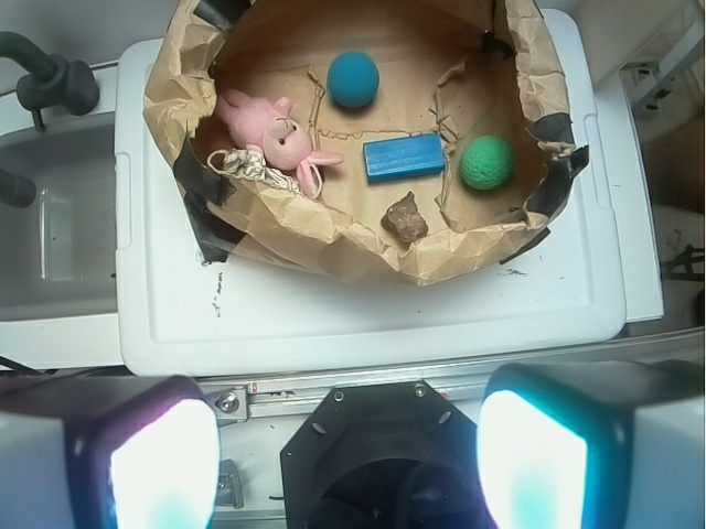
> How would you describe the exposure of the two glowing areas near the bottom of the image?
Overexposed and very bright.
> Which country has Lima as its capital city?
Peru
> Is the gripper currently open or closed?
It is open.
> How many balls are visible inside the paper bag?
There are two balls inside the paper bag.
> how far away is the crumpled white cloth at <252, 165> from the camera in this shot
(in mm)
Around 257 millimetres
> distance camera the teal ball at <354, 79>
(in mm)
Around 278 millimetres
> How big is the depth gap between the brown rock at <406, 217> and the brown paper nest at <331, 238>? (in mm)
Around 81 millimetres
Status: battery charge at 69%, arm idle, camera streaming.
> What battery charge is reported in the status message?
69%
